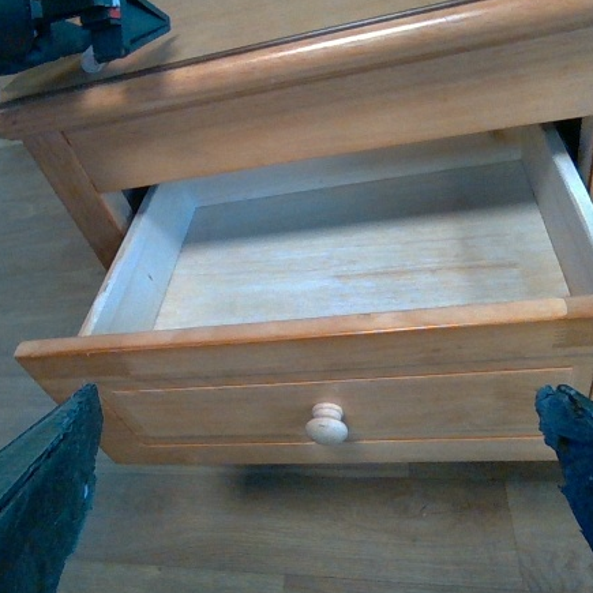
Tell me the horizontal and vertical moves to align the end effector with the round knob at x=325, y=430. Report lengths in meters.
right: 0.024 m, down: 0.166 m

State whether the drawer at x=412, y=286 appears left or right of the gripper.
right

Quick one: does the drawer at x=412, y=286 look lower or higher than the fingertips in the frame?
higher

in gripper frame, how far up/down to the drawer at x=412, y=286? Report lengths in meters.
down: 0.153 m

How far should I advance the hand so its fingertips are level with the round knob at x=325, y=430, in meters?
0.154 m

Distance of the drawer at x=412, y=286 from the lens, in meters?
0.431 m

